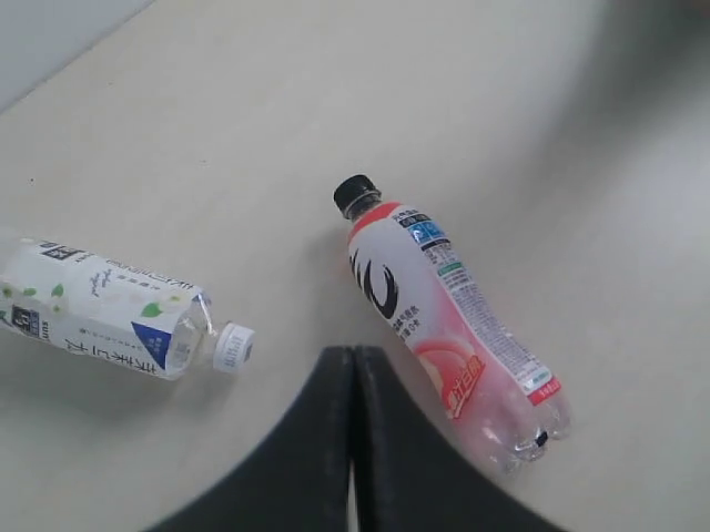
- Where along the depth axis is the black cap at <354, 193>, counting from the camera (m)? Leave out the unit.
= 0.376
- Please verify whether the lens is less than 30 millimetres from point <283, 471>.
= No
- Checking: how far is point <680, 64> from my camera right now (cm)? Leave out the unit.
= 46.6
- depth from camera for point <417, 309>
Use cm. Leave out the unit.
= 32.8
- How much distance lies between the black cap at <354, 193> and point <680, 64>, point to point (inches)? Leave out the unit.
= 12.3
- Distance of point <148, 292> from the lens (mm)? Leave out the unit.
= 342
